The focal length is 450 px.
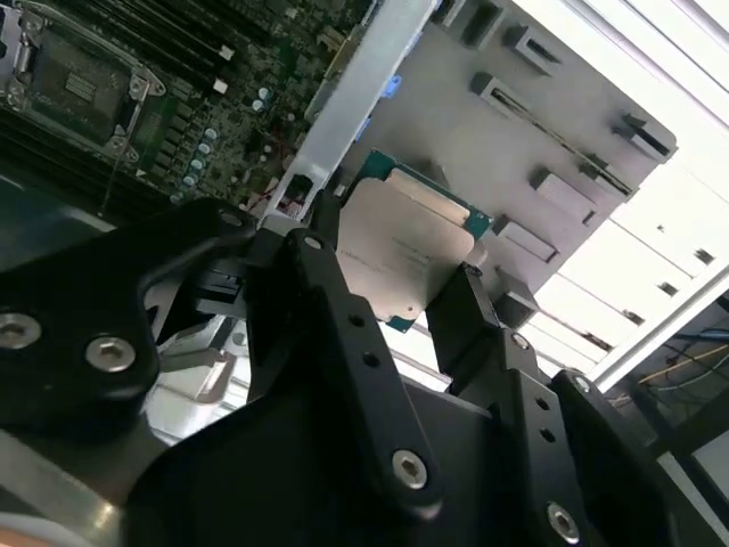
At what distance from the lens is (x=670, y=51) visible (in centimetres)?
31.9

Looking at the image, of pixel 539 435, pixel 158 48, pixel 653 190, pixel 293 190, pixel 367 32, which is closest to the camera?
pixel 539 435

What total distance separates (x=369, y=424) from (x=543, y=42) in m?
0.31

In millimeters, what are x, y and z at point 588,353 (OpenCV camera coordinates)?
(228, 84, 453)

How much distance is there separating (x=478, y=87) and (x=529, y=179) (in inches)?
3.42

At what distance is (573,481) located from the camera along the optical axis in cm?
7.5

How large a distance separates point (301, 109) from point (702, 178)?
1.071ft

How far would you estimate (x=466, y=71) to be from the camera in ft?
1.05

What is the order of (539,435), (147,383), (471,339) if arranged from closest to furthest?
(147,383), (539,435), (471,339)

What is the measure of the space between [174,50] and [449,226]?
0.26m

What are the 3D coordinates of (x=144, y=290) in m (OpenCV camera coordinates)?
(-0.037, 0.003, 0.076)

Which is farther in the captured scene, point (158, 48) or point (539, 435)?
point (158, 48)

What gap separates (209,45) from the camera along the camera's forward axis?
0.30 meters

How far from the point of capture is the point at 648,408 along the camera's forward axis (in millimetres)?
1485

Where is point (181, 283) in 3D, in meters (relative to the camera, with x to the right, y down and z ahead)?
(-0.040, 0.003, 0.098)

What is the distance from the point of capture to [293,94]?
0.32m

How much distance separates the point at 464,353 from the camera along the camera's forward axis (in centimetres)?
12.8

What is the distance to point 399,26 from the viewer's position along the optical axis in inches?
6.42

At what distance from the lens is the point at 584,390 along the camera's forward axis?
0.358 ft

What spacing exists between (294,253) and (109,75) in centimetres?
29.0

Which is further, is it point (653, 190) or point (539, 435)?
point (653, 190)

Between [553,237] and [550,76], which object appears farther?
[553,237]

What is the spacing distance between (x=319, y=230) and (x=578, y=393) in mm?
76
